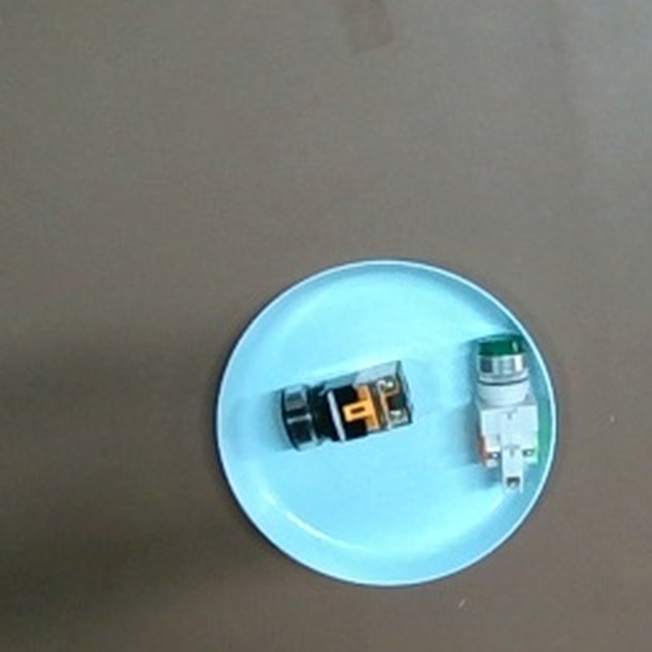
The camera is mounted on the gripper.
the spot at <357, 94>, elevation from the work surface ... 0.0 cm.
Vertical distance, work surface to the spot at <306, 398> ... 2.3 cm.
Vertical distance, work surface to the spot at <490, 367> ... 2.4 cm.
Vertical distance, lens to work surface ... 53.3 cm.
